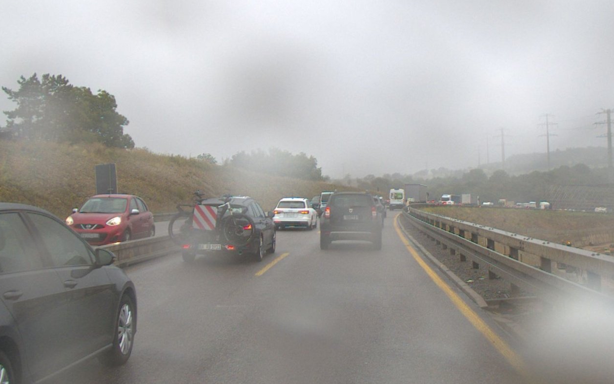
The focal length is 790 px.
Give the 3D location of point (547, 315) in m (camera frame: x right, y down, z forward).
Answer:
(2.92, 1.43, 9.36)

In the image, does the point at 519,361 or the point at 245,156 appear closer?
the point at 519,361

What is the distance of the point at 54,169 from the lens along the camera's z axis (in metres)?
60.7

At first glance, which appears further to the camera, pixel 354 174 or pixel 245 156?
pixel 354 174

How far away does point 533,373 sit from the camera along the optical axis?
6.74 meters

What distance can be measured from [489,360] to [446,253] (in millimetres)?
12375

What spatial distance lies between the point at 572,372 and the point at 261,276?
10.8 metres

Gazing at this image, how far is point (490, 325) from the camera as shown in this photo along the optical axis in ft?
30.4

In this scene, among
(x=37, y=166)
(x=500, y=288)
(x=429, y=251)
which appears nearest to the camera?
(x=500, y=288)

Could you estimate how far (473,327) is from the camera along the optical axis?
9158 mm

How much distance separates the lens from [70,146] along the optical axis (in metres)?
75.1

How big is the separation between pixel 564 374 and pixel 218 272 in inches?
429

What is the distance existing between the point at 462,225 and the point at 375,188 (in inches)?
209

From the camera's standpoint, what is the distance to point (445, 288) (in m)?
13.1

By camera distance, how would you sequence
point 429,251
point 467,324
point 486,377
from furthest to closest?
1. point 429,251
2. point 467,324
3. point 486,377

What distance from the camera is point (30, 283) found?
17.1ft

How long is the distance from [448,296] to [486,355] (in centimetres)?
438

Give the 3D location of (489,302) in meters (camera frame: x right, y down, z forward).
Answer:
(2.62, 1.51, 11.16)

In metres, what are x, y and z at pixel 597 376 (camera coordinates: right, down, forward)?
(2.35, 1.43, 6.22)

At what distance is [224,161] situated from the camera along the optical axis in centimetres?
1686

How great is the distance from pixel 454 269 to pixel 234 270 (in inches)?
181

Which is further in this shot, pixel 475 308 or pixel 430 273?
pixel 430 273

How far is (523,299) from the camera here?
36.5 ft
